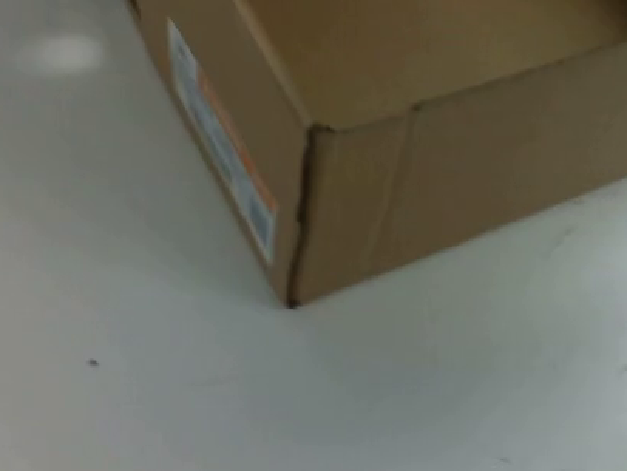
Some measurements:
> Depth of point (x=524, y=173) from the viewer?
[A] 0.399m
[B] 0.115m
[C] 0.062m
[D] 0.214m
[A] 0.399m
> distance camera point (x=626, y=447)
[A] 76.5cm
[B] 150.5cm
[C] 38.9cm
[C] 38.9cm
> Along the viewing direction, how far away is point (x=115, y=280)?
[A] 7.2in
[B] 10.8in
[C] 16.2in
[C] 16.2in
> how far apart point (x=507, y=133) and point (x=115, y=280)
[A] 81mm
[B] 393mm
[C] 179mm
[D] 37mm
[C] 179mm
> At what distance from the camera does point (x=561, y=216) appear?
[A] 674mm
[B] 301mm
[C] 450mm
[C] 450mm
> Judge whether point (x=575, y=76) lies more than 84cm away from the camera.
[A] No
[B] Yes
[A] No
